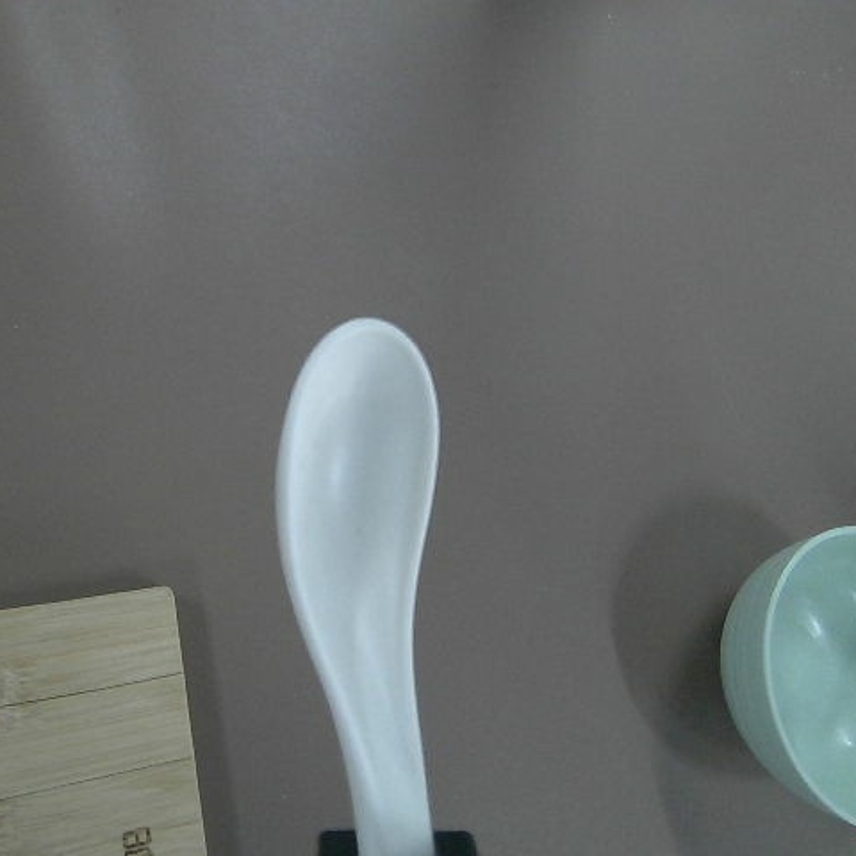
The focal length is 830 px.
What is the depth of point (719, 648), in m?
0.418
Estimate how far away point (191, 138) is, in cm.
38.9
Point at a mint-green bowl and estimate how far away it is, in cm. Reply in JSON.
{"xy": [826, 676], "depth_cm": 42.1}
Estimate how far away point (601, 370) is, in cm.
43.4
